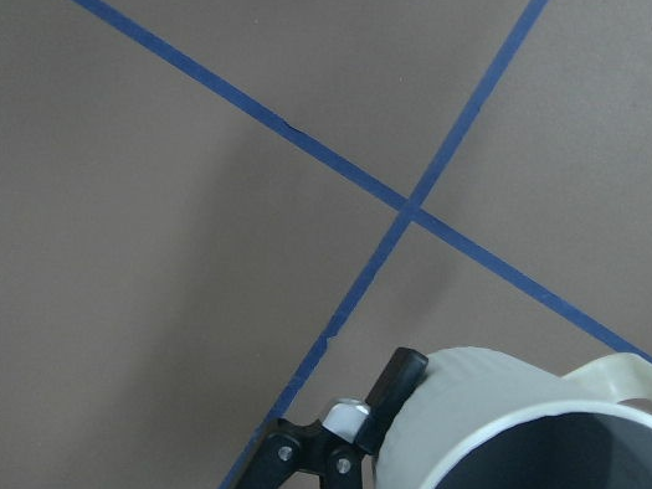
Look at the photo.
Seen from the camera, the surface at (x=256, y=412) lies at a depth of 0.389 m.
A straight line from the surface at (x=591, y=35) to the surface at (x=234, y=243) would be 0.272 m long.
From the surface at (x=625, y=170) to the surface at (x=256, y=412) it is 0.296 m.
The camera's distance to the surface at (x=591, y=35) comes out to 0.382 m.
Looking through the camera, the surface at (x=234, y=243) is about 0.386 m away.
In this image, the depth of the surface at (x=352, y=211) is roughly 0.385 m.
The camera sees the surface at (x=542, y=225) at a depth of 0.386 m.
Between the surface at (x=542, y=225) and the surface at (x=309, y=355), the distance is 0.179 m.
